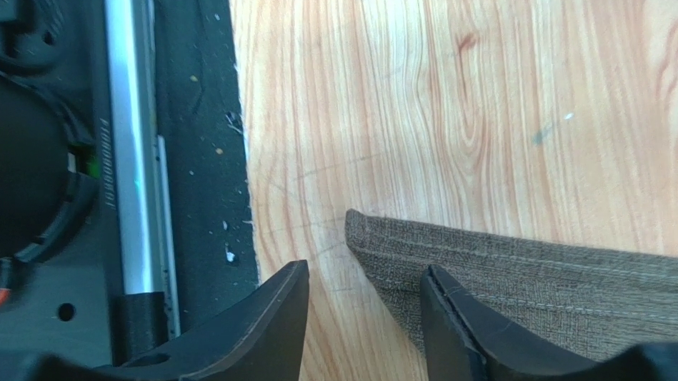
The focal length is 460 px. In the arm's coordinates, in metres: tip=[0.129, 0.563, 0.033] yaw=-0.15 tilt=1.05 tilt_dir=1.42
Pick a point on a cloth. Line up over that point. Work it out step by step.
Cloth: at (602, 300)
Going straight down, the gripper lands at: (363, 277)
Gap right in the image: about 0.082 m
Gap up in the image: about -0.009 m
Image right, in the arm's axes = (cos(yaw), sin(yaw)) = (cos(-0.15), sin(-0.15)) = (0.989, -0.149)
Image up, in the arm's axes = (-sin(yaw), cos(yaw)) = (0.149, 0.989)
Move = gap right * image right + gap up * image up = 0.082 * (0.989, -0.149) + (-0.009) * (0.149, 0.989) = (0.080, -0.021) m
New position = tip + move = (0.129, 0.563) + (0.080, -0.021) = (0.209, 0.542) m
Distance to move = sqrt(0.080^2 + (-0.021)^2) = 0.083 m
Lined up to begin with (within 0.02 m)? 0.083 >= 0.02, so no
